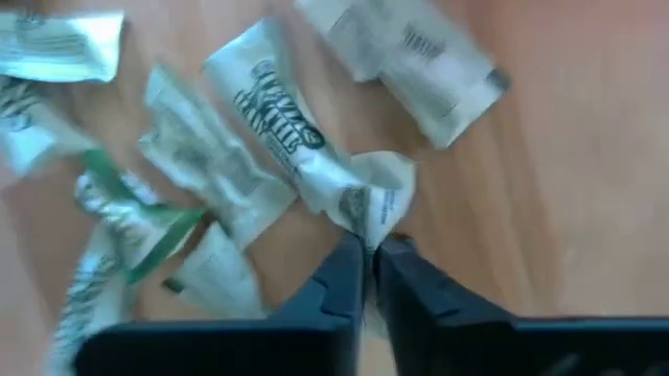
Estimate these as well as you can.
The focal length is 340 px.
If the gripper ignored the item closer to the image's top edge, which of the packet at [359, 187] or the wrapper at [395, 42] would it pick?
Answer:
the packet
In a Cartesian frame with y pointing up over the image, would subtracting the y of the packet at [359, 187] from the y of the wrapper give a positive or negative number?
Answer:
positive
